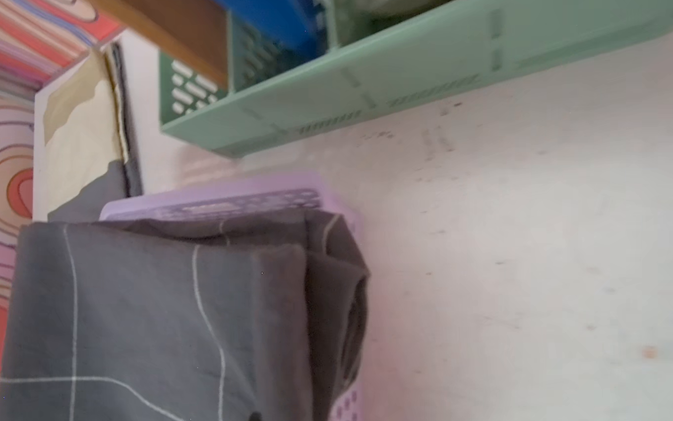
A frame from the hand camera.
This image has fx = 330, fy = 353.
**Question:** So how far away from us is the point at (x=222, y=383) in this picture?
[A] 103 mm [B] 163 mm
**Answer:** A

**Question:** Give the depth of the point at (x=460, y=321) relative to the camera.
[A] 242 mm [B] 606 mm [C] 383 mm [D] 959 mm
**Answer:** A

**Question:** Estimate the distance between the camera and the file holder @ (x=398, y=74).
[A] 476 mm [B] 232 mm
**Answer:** B

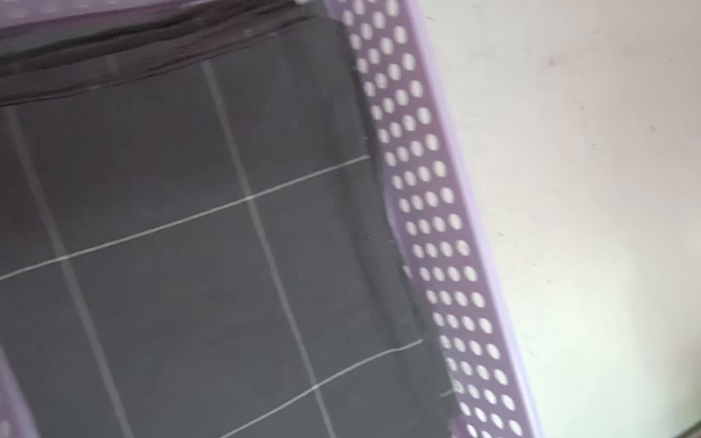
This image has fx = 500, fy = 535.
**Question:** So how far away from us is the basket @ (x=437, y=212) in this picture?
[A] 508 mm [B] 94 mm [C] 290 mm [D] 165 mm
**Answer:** C

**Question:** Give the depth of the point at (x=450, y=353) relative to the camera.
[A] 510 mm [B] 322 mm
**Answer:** B

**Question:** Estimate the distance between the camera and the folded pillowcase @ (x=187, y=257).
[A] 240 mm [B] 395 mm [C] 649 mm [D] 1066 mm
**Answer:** A

